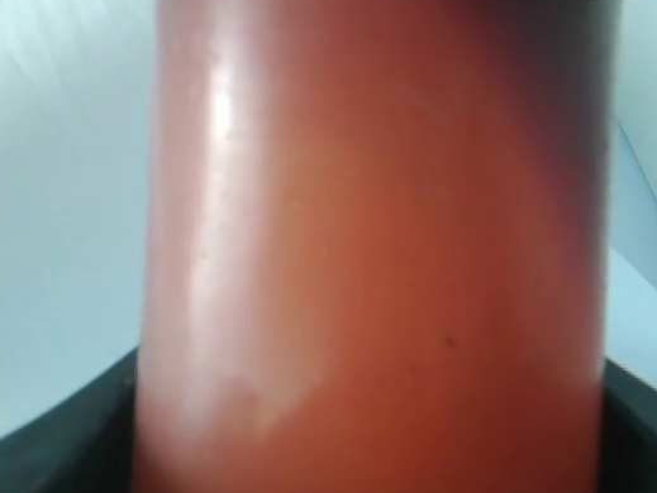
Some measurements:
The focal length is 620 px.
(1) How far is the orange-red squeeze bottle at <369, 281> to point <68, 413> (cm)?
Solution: about 5cm
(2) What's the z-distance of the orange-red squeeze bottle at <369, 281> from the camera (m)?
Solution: about 0.07m
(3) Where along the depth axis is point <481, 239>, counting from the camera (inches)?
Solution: about 3in
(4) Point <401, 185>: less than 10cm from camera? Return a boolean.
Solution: true
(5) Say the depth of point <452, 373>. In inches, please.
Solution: about 3in
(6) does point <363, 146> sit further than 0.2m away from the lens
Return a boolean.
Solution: false
